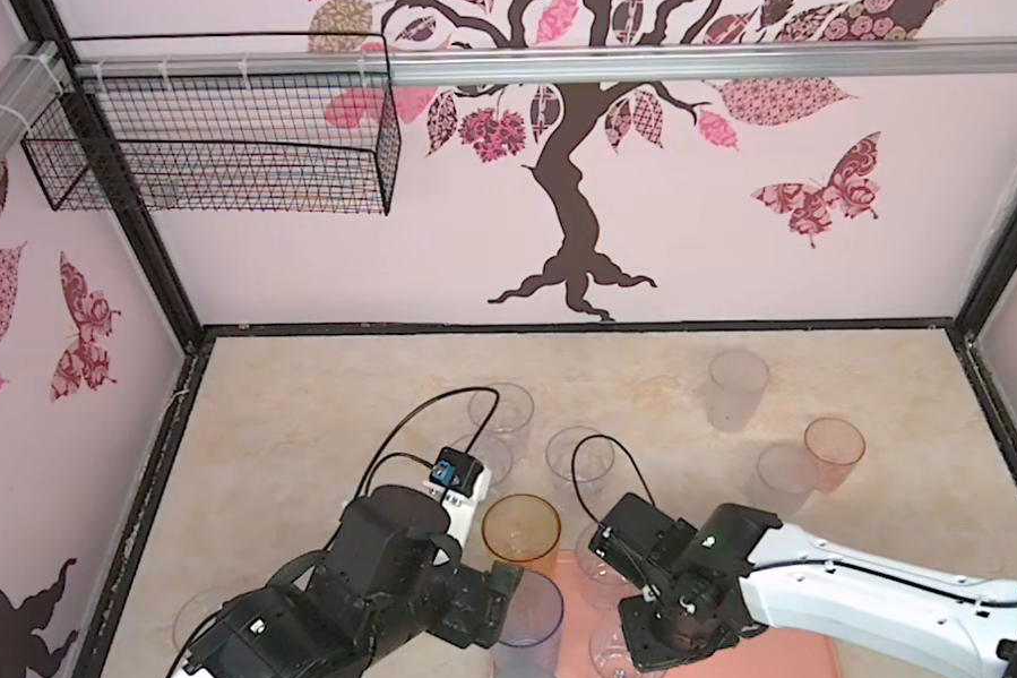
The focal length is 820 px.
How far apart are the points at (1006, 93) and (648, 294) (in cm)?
52.2
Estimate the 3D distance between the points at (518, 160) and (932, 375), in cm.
66.4
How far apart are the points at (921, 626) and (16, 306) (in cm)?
90.8
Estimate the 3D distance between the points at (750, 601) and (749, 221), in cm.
70.3
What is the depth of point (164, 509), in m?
1.034
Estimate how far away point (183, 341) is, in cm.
123.8
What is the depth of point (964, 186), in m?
1.132
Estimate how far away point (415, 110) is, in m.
1.002
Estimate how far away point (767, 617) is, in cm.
58.9
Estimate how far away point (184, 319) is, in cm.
121.1
